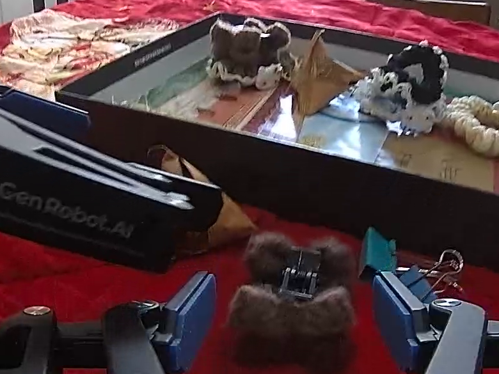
### To move the view from the brown furry hair clip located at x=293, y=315 over to the cream scrunchie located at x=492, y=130, should the camera pan right or left?
right

### If someone behind the camera can't find the cream scrunchie, should I say check to the left or right of the brown furry hair clip?
right

### Suppose one were moved onto the camera's line of sight to the other, both keeping their distances. Which of the cream scrunchie or the brown furry hair clip would do the blocking?
the brown furry hair clip

### Suppose a depth sensor read the cream scrunchie as exactly as far away as the brown furry hair clip, and the reading for the brown furry hair clip was accurate. Was the reading for the cream scrunchie too high or too low?
too low

